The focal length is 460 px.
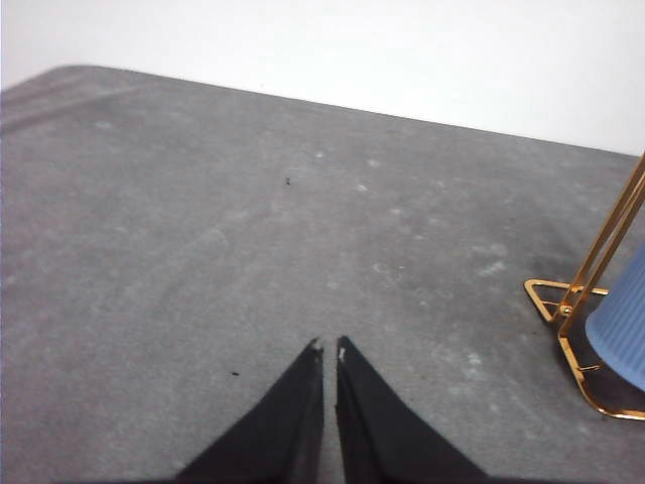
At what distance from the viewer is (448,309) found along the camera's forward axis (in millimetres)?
340

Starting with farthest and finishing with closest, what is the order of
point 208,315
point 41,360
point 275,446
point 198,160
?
1. point 198,160
2. point 208,315
3. point 41,360
4. point 275,446

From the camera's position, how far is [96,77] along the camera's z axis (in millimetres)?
644

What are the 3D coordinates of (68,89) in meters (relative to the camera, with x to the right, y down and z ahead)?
(-0.336, -0.197, 0.589)

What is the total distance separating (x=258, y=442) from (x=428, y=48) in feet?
2.24

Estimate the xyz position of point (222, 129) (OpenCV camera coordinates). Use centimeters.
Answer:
(-13.1, -13.8, 55.8)

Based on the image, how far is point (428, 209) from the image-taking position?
46.9cm

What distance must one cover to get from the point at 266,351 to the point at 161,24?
1.851ft

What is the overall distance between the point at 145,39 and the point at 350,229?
1.537 ft

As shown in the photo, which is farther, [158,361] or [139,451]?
[158,361]

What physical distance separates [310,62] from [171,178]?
1.103 ft

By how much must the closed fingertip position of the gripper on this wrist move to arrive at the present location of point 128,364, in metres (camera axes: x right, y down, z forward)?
(-0.112, 0.038, 0.130)

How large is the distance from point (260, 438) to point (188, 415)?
0.577ft

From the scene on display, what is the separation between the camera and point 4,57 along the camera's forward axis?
66.6cm

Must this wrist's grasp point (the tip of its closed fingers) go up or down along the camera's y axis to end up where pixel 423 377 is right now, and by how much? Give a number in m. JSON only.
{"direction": "down", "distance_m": 0.053}

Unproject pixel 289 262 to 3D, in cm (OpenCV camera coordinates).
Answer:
(-3.1, 1.6, 35.5)

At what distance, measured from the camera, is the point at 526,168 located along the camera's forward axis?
2.010ft

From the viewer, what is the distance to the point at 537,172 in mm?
609

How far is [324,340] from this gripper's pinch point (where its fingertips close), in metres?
0.17

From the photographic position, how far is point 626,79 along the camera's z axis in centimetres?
69.3

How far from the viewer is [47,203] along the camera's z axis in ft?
1.22

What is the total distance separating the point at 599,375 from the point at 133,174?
41.3 cm

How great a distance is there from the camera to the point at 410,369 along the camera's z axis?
0.930 ft

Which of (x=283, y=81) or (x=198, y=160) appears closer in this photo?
(x=198, y=160)

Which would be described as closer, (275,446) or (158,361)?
(275,446)

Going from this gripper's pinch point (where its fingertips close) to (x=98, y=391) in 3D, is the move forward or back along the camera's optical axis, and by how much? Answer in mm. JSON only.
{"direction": "forward", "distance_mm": 114}

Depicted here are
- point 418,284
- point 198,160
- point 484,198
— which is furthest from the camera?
point 484,198
